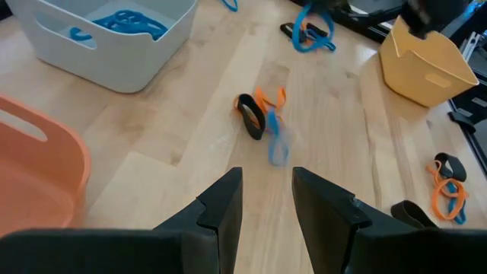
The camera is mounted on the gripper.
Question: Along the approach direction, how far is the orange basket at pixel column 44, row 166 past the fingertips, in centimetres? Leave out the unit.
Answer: 7.0

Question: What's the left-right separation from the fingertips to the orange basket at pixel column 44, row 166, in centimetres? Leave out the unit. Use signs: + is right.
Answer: -16.3

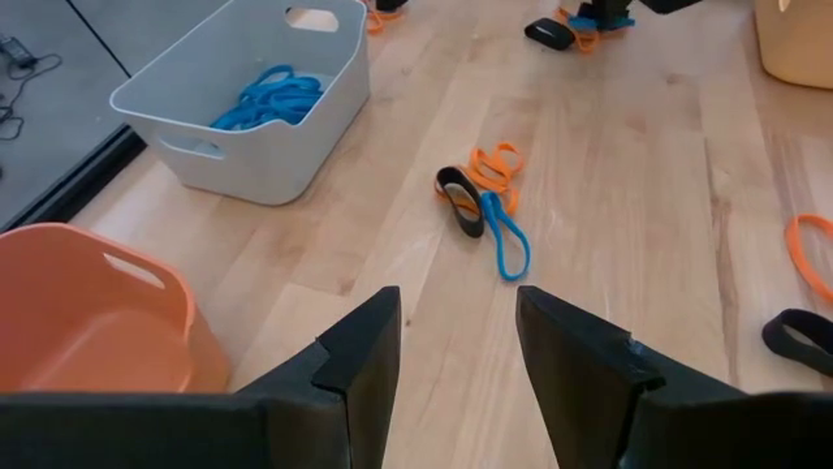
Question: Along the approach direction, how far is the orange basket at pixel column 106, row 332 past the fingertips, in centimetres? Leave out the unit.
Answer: 14.3

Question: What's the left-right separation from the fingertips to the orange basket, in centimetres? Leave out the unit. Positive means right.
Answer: -22.0

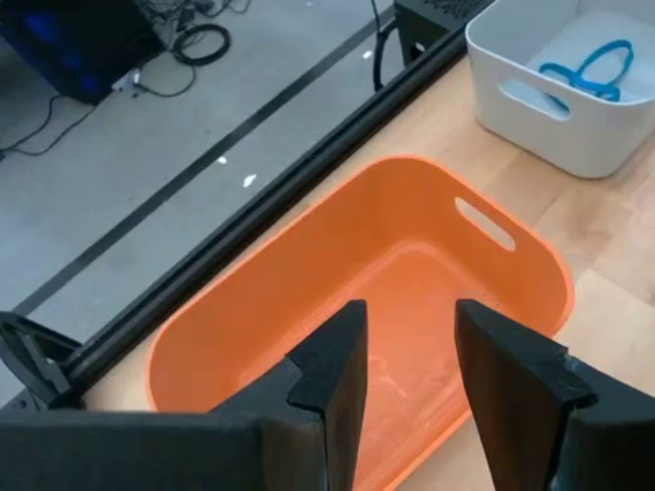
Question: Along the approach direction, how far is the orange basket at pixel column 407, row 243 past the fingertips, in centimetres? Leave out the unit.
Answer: 21.1

